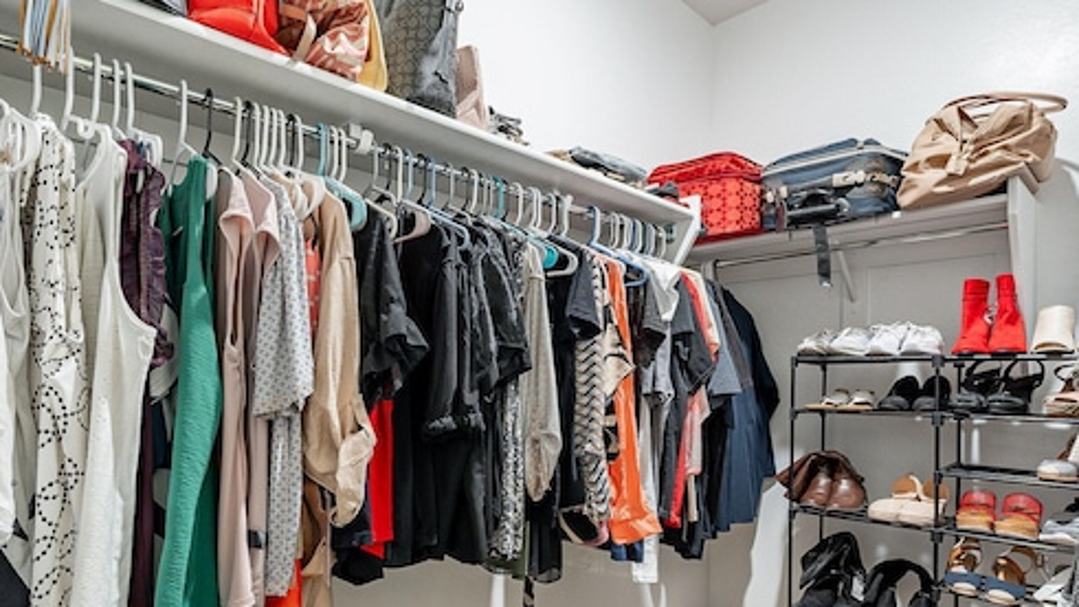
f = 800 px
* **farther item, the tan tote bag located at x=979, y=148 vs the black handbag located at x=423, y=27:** the tan tote bag
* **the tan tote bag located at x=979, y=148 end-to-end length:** 1.4 feet
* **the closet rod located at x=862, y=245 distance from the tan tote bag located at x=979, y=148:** 1.4 feet
